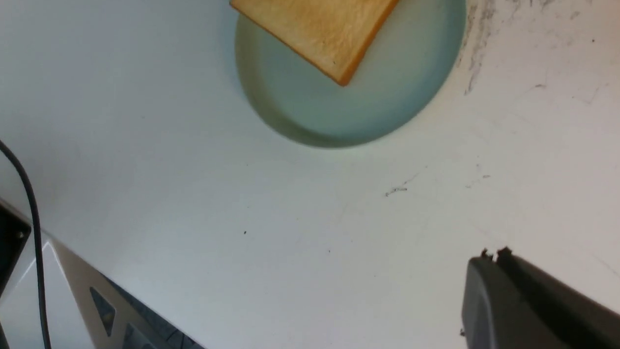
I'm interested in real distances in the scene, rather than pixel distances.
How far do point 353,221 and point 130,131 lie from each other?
23.8cm

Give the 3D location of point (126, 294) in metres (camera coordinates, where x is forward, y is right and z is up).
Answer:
(0.429, -0.174, -0.114)

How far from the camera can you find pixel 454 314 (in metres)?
0.30

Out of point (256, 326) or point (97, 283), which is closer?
point (256, 326)

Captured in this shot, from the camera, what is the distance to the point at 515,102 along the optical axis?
30.9 cm

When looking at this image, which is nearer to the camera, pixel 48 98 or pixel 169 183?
pixel 169 183

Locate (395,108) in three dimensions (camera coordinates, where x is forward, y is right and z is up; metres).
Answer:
(0.336, 0.064, 0.050)

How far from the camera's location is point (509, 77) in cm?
31.3

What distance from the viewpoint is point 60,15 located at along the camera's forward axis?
0.49m

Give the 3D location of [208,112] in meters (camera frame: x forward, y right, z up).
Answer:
(0.403, -0.091, 0.055)

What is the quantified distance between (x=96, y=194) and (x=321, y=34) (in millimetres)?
271

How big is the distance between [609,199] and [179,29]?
1.245 ft

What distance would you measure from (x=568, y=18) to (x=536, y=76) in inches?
1.76

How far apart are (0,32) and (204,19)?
0.29 meters

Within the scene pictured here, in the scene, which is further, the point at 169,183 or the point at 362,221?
the point at 169,183

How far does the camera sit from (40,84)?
490 mm

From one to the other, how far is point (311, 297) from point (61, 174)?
294mm

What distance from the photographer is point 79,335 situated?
0.47 m

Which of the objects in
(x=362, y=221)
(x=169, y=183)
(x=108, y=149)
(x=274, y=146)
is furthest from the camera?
(x=108, y=149)

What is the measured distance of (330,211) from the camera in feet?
1.14

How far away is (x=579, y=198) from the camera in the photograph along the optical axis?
11.25 inches

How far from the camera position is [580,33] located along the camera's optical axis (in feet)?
0.99

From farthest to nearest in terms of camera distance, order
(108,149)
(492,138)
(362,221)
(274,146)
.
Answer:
(108,149) → (274,146) → (362,221) → (492,138)
